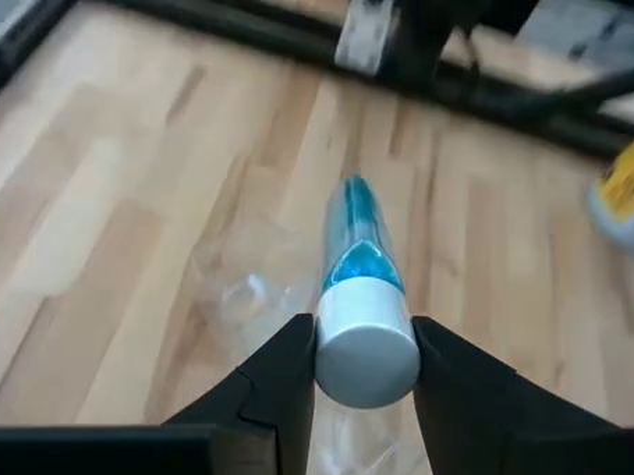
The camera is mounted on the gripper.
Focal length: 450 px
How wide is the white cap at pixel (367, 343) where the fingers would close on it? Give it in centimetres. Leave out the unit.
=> 2.0
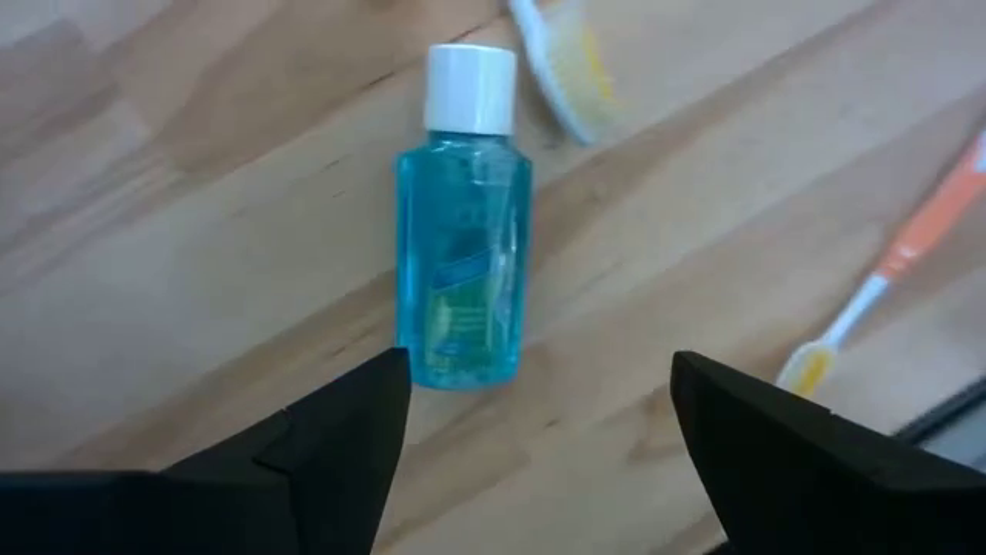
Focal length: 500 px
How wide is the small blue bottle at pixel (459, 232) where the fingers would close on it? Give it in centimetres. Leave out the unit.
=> 3.5
